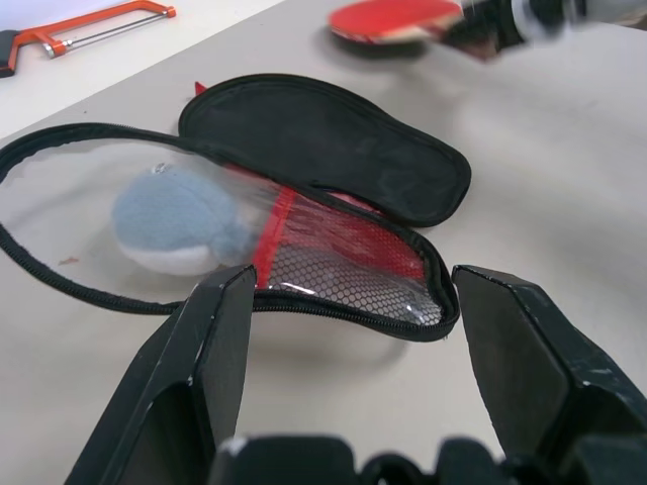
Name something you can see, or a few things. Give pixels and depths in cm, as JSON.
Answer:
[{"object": "blue plush toy", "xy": [172, 218], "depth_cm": 22.4}]

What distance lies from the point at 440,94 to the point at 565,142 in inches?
5.01

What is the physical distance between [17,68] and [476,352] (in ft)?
1.875

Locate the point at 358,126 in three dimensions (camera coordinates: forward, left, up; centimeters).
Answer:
(36.4, -3.2, 10.7)

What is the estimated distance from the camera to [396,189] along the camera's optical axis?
1.023 feet

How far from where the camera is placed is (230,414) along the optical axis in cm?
7.5

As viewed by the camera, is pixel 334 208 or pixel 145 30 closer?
pixel 334 208

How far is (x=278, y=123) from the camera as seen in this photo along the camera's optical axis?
0.363 meters

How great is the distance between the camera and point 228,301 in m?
0.076

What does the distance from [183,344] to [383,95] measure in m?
0.389

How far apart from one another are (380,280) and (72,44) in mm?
499

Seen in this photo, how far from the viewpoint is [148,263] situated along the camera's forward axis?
0.747 feet

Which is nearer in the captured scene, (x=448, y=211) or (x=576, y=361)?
(x=576, y=361)

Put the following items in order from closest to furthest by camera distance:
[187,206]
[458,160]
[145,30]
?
1. [187,206]
2. [458,160]
3. [145,30]

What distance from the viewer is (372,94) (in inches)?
16.01

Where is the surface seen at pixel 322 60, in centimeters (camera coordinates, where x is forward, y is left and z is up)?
(44.9, 0.1, 20.8)

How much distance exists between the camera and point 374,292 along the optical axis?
220mm

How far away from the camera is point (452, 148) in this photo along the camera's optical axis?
13.55 inches
